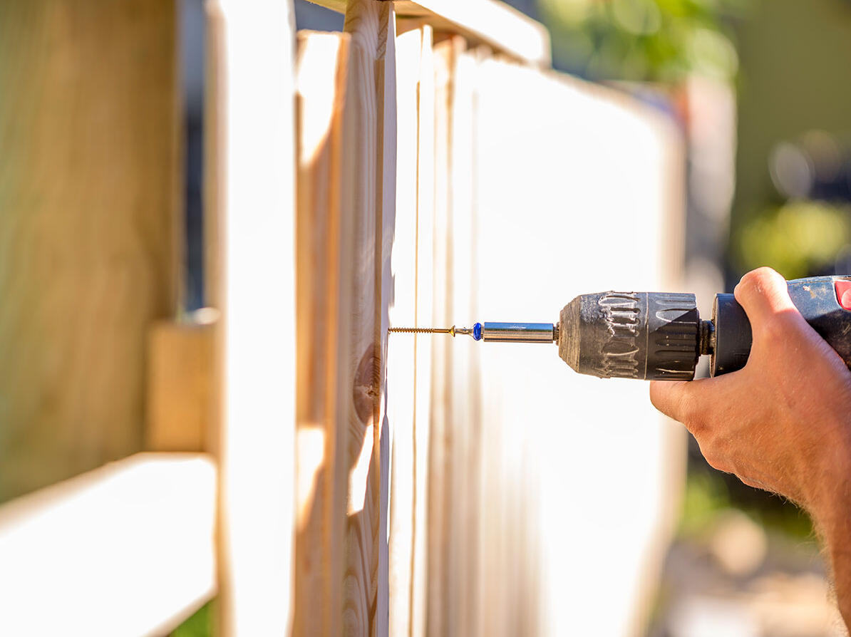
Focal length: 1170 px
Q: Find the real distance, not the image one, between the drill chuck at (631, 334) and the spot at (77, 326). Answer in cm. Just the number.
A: 24.5
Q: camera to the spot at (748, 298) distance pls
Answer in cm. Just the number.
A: 51.4
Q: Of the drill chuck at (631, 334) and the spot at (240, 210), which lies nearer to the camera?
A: spot at (240, 210)
